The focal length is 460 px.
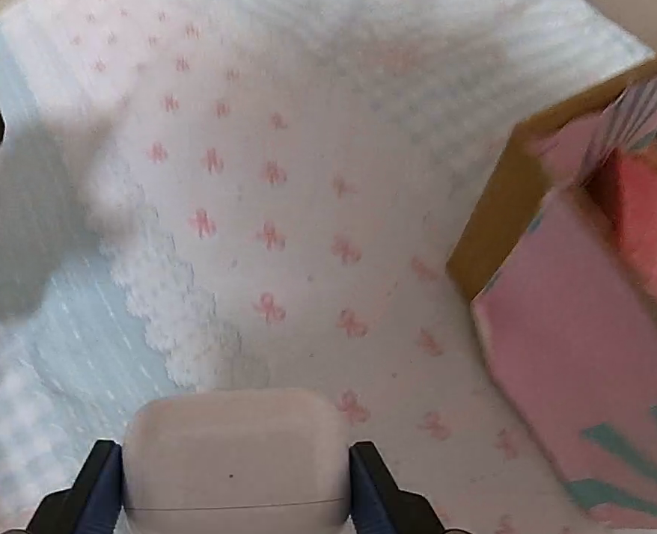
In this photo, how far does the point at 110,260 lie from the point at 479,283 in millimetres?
180

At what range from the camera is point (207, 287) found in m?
0.215

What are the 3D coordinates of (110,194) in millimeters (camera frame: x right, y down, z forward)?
(-120, -44, 236)

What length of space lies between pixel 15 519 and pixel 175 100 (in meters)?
0.261

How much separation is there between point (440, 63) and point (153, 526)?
329 millimetres

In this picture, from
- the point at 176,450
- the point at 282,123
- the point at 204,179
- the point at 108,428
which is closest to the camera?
the point at 176,450

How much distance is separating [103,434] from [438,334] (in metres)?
0.162

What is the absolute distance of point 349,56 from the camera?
0.993ft

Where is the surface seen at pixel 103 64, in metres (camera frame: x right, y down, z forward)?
(-0.158, -0.159, 0.291)

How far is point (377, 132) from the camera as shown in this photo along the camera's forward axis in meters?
0.268

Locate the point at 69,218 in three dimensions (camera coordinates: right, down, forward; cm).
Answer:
(-14.3, -3.1, 22.7)

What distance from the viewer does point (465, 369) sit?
207 millimetres

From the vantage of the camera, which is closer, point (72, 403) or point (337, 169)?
point (72, 403)

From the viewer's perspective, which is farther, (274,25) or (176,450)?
(274,25)

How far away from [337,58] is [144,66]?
0.137 metres

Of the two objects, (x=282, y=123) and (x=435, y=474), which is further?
(x=282, y=123)

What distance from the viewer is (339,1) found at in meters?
0.341

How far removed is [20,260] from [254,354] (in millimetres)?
143

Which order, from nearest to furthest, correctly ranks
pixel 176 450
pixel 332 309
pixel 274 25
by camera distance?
pixel 176 450, pixel 332 309, pixel 274 25

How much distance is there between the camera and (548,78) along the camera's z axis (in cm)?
31.8

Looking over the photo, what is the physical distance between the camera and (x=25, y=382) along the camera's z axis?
182mm

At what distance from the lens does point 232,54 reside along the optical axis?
297 mm

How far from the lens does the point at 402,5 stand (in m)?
0.344
